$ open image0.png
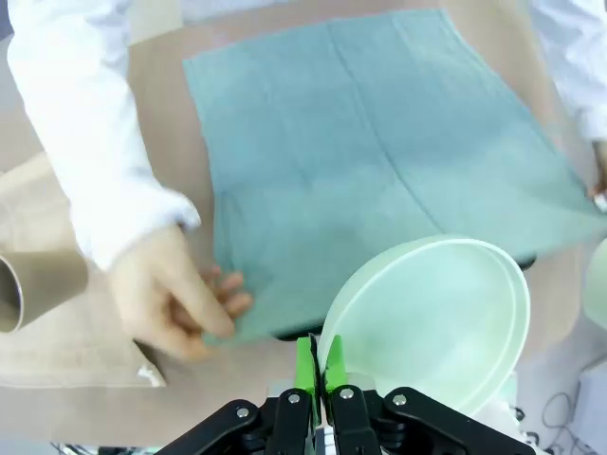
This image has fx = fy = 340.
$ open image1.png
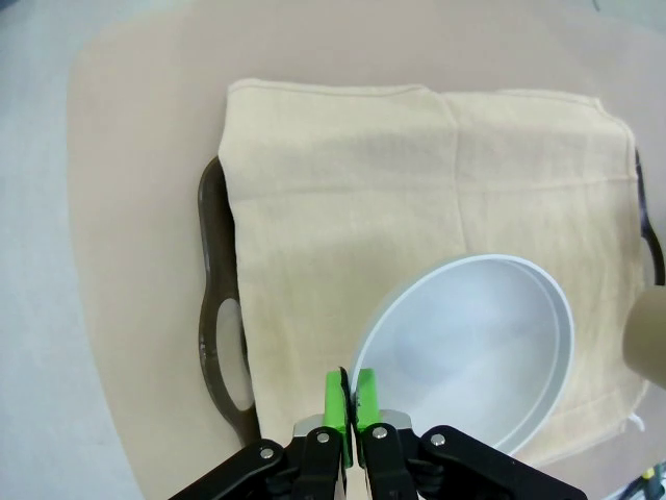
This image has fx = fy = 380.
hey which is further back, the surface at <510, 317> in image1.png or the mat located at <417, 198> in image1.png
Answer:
mat located at <417, 198> in image1.png
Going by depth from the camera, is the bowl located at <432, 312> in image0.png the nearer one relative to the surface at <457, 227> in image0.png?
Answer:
Yes.
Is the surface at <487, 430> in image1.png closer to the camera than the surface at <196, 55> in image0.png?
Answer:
Yes.
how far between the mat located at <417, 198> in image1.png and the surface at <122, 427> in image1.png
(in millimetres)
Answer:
299
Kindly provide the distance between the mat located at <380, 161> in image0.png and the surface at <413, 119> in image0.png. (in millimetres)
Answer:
78
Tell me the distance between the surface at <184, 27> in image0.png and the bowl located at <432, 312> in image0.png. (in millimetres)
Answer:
443
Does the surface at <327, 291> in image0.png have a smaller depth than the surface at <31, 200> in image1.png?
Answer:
No.
